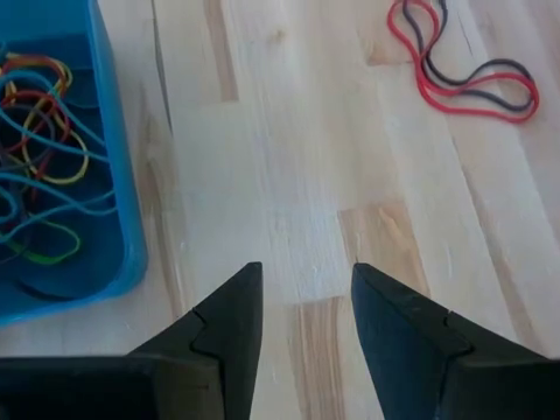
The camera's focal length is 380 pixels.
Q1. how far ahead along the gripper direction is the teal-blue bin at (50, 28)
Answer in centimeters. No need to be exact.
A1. 16 cm.

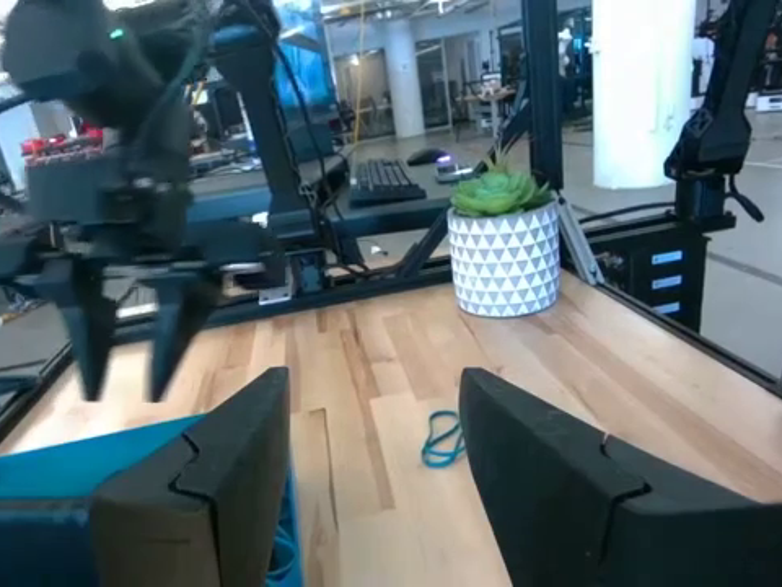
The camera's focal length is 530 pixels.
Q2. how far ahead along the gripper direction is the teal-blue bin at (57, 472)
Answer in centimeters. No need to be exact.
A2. 26 cm.

